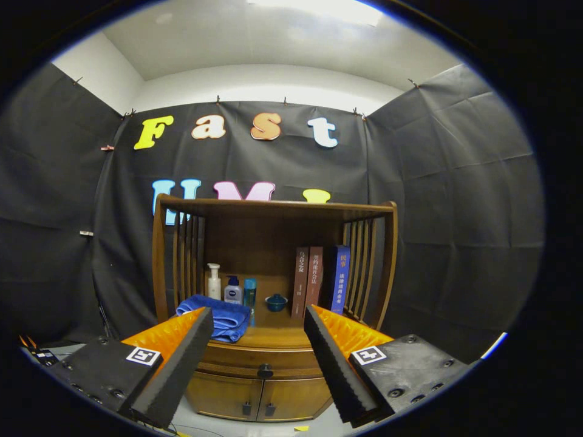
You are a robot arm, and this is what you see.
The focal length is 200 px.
the depth at the white pump bottle at (214, 281), in millimetres? Answer in JSON.

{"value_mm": 580}

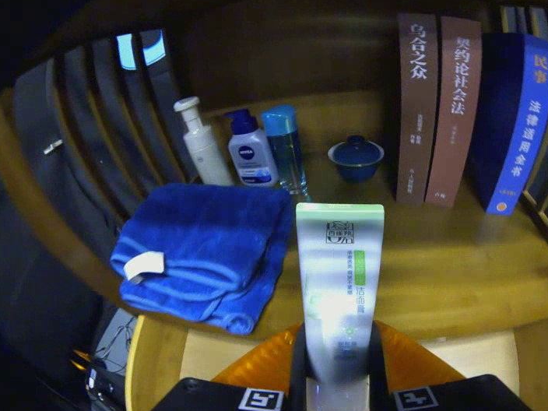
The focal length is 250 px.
the depth at pixel (535, 268), in millimetres? Answer in JSON.

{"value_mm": 153}

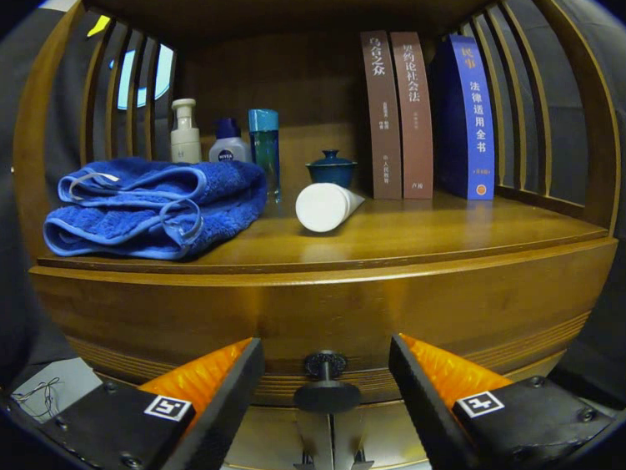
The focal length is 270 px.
the depth at the wooden countertop at (452, 235), in millimetres? Answer in JSON.

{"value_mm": 174}

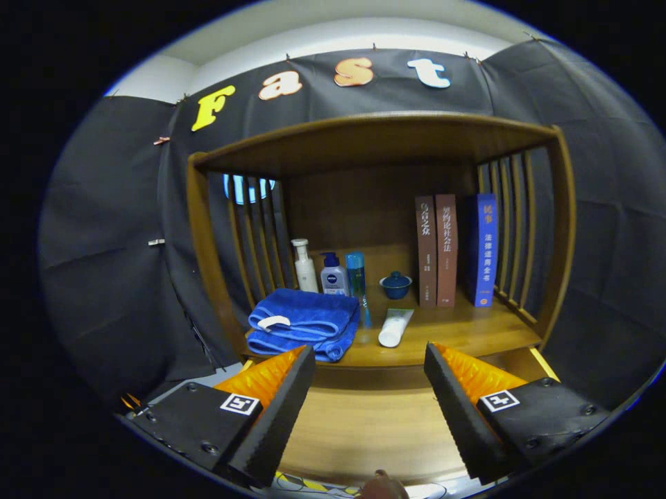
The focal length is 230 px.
the depth at the countertop at (469, 333), in millimetres? Answer in JSON.

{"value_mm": 318}

